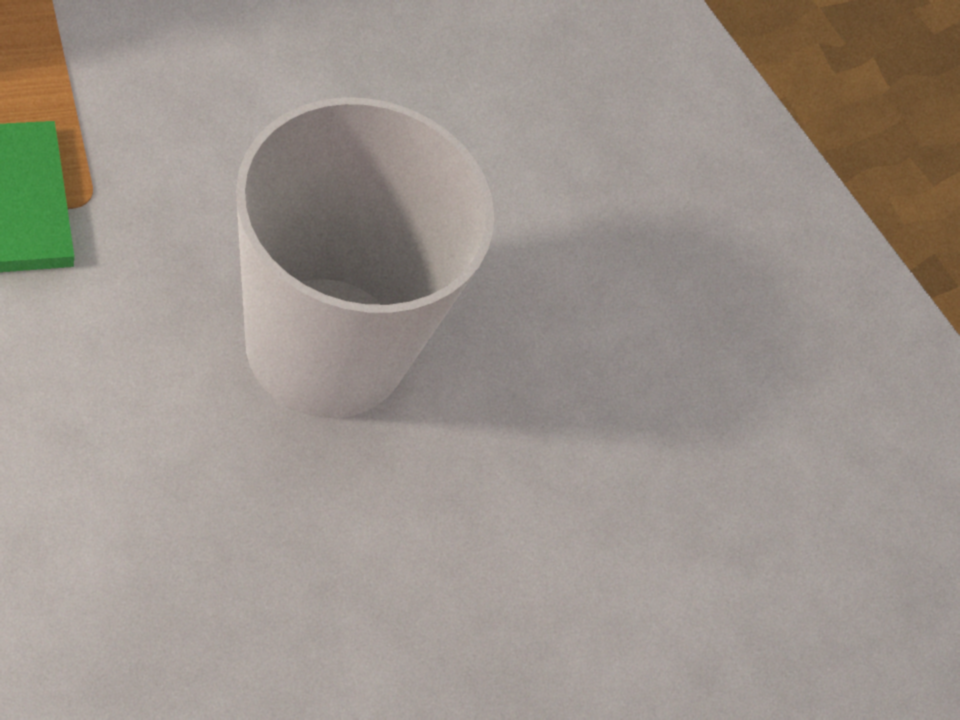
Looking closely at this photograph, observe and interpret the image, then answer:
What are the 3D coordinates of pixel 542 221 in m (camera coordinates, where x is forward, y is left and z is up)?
(0.788, -0.026, 0.057)

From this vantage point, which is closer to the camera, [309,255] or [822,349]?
[309,255]

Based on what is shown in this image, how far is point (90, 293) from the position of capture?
726 mm

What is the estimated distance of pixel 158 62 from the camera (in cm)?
78.8

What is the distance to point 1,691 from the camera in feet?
2.10

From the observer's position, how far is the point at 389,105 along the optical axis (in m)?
0.68

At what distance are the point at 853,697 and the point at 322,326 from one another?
24.3cm

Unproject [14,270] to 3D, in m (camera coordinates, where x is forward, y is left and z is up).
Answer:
(0.722, 0.176, 0.034)

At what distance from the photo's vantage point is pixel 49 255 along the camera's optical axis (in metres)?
0.72

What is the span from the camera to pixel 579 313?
2.522 feet

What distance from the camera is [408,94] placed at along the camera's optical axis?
31.78 inches

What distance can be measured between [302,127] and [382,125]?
1.16 inches

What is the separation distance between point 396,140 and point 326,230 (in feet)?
0.18

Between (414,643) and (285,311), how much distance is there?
12.9 cm

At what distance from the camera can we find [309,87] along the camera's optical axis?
0.80 metres

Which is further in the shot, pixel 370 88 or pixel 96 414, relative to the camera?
pixel 370 88

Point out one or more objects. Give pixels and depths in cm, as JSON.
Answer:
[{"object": "cup", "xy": [355, 240], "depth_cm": 72.9}]

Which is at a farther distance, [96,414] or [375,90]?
[375,90]
